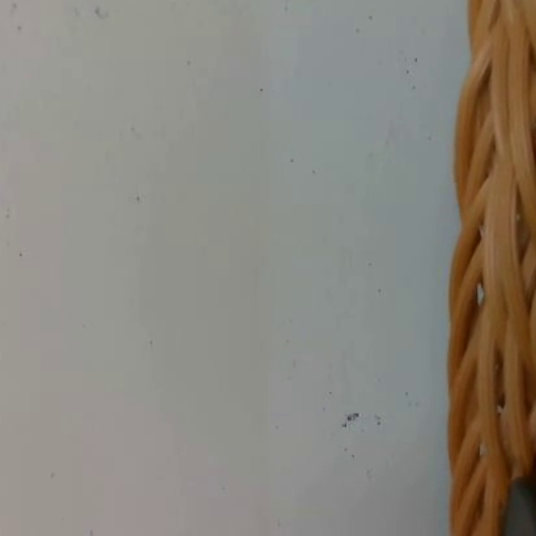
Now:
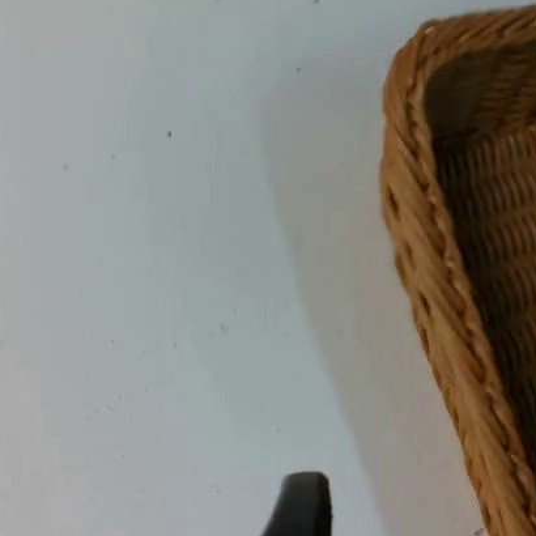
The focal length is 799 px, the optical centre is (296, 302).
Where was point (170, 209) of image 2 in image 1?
out of view
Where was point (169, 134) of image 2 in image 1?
out of view
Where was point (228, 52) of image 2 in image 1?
out of view
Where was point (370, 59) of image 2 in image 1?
out of view
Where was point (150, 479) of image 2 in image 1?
out of view
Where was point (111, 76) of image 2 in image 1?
out of view
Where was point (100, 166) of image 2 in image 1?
out of view
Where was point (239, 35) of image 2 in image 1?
out of view
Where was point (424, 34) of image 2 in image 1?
out of view
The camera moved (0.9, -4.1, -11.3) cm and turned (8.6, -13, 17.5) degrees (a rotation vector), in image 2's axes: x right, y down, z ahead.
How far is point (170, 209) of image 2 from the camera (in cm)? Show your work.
Match in image 1: out of view, so can't triangulate
Depth by eye ≈ 35.3 cm
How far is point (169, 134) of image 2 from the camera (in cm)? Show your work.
Match in image 1: out of view, so can't triangulate
Depth by eye ≈ 36.0 cm
